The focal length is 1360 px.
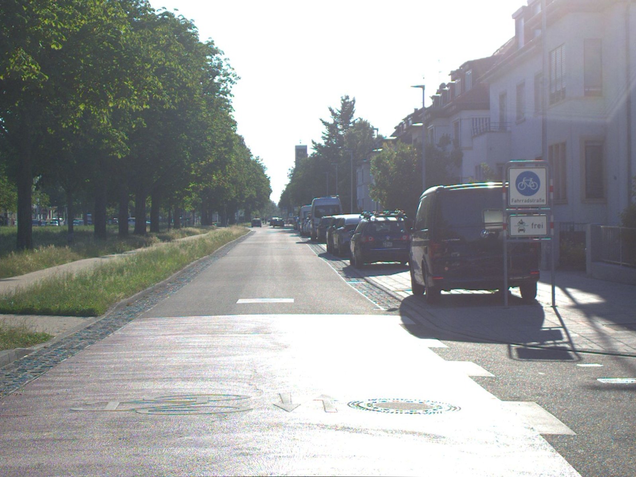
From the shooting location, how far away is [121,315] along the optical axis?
2095cm

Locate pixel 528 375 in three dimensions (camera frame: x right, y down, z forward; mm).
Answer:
(1928, 1248, 12530)

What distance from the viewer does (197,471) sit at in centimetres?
774

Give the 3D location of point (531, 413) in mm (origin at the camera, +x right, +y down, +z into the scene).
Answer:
(1551, 1266, 9930)

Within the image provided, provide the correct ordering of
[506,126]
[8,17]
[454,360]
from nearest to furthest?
[454,360] → [8,17] → [506,126]

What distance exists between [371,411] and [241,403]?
99cm

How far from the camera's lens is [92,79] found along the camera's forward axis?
34933 millimetres

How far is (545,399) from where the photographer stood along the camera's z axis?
10.8 meters

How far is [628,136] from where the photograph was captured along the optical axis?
3882 cm

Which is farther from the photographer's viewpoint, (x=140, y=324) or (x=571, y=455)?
(x=140, y=324)

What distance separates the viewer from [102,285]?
26388mm

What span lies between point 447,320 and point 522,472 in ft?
37.9

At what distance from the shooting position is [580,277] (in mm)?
28877

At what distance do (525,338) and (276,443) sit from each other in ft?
28.7

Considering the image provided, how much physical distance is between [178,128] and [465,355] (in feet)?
183

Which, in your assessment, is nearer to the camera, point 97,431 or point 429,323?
point 97,431

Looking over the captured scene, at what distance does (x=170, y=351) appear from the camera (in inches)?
569

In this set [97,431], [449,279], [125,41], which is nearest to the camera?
[97,431]

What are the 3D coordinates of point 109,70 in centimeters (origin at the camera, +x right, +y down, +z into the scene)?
(-508, -408, 3310)

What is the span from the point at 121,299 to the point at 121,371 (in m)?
10.6

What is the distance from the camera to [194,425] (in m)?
9.19

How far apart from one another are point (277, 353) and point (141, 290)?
465 inches

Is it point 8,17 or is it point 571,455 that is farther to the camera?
point 8,17
